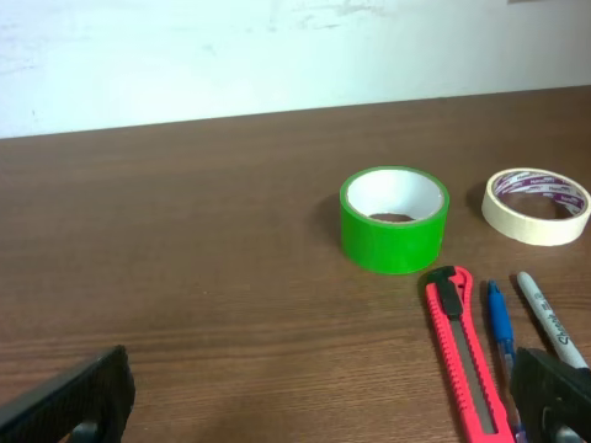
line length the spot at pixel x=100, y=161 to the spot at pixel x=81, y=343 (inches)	11.6
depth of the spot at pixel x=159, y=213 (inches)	16.7
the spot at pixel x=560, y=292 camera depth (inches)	11.4
